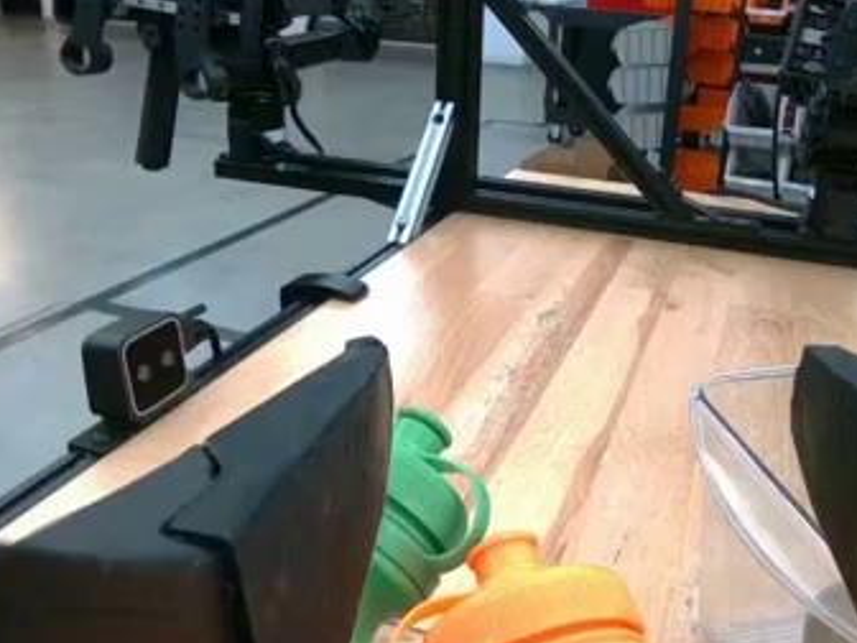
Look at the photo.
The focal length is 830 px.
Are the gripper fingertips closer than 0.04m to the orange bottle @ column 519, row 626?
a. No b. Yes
a

